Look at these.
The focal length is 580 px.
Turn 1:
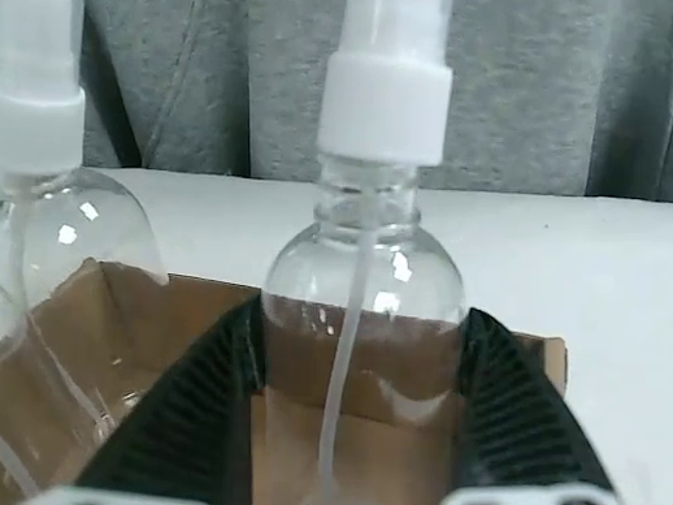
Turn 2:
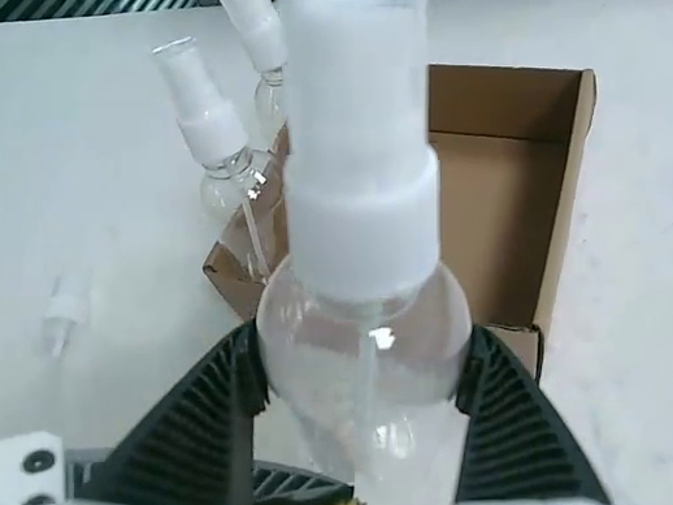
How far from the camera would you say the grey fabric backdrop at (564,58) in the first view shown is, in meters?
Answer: 0.250
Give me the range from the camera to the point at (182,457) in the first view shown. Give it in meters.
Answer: 0.090
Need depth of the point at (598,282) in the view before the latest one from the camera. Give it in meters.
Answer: 0.259
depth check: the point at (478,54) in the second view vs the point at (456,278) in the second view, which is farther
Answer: point at (478,54) in the second view
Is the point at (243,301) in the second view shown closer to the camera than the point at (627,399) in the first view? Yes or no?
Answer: no
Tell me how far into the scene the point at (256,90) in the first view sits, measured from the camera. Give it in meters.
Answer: 0.303
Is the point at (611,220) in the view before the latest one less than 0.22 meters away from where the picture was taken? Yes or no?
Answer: no
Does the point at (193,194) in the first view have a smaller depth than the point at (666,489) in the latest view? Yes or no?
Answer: no
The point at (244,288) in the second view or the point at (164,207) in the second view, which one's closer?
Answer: point at (244,288) in the second view
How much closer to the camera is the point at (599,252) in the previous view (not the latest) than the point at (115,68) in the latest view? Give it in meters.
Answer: 0.220
